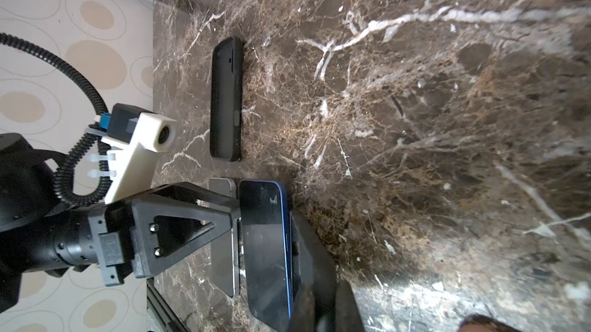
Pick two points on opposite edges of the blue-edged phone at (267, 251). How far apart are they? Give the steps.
True span: about 14.4 cm
Edges: (262, 180), (273, 328)
Span in pixels = sqrt((273 - 262)^2 + (328 - 180)^2) = 148 px
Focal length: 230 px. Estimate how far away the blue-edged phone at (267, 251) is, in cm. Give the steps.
Depth = focal length * true span / span in pixels = 230 * 14.4 / 148 = 22.4 cm
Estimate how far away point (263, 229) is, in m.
0.24
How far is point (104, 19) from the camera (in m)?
0.57
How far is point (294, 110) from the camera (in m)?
0.23
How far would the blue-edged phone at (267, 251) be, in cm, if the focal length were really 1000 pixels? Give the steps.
Depth = focal length * true span / span in pixels = 1000 * 14.4 / 148 = 97.3 cm
